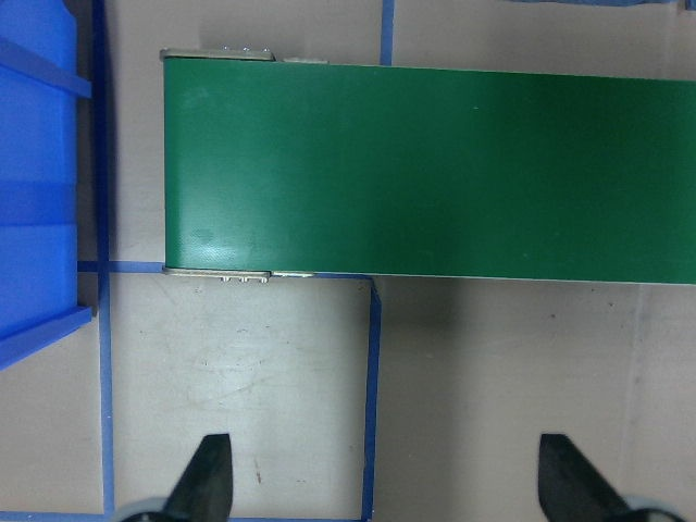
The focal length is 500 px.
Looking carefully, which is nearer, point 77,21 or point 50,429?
point 77,21

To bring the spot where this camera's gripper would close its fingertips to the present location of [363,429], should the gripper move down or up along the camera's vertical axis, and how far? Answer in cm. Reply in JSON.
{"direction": "down", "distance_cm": 9.8}

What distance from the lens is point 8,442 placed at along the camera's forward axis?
45.9 cm

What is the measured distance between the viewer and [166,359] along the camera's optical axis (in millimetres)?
452

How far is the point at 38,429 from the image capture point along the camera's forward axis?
1.502 feet

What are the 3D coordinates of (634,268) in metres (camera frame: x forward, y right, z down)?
(0.376, 0.211, 0.006)

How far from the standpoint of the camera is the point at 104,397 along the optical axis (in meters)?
0.456

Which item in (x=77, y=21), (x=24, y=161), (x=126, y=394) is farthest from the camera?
(x=126, y=394)

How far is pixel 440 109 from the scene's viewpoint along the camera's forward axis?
0.362 m

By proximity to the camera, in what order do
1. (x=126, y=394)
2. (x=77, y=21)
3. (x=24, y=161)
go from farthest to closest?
1. (x=126, y=394)
2. (x=77, y=21)
3. (x=24, y=161)

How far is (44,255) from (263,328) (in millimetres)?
181

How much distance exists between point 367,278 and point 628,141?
0.752 feet

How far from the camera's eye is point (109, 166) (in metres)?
0.431

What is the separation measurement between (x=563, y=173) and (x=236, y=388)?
0.329m

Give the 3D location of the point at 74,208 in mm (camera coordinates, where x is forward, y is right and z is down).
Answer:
(416, -230, -43)

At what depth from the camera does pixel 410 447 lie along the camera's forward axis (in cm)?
46.8

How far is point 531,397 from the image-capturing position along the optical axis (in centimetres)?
46.5

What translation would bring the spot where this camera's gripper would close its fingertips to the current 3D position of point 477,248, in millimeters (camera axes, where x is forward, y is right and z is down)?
(214, 81, -67)

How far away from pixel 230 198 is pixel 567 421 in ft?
1.194

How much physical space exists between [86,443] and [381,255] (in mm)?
328

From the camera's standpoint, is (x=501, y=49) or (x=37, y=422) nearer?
(x=501, y=49)

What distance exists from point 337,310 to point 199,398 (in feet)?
0.492

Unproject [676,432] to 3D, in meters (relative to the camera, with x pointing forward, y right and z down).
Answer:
(0.473, 0.307, 0.163)

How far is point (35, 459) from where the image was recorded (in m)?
0.461

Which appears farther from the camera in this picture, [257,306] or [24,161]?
[257,306]

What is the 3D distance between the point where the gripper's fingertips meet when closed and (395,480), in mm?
346

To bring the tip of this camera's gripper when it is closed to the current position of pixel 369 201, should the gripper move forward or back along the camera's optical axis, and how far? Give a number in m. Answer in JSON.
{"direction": "forward", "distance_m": 0.209}
